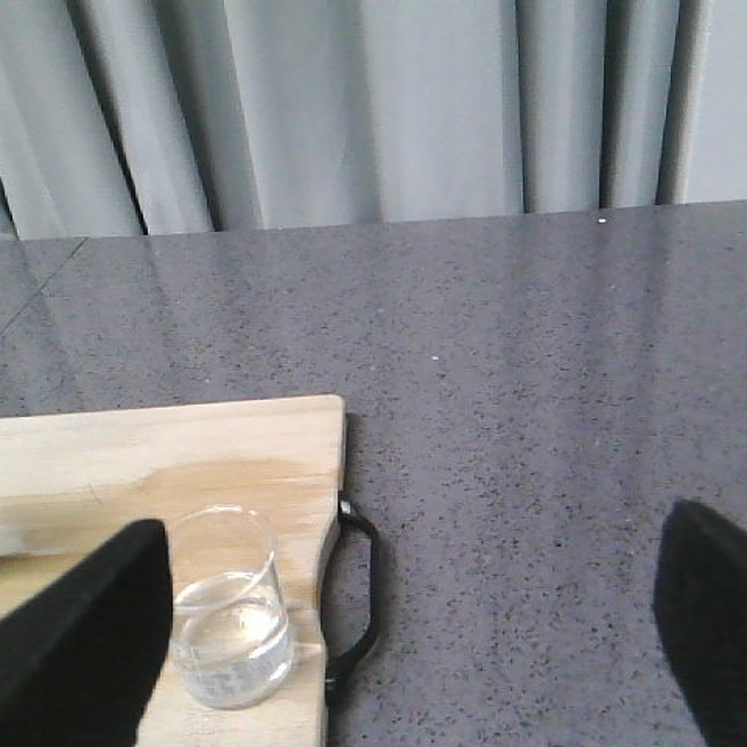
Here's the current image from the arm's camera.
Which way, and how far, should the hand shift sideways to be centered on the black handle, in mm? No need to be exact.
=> left: 29 mm
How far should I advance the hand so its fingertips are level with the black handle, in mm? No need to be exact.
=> 143 mm
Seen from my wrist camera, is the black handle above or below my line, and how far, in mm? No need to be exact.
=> down: 150 mm
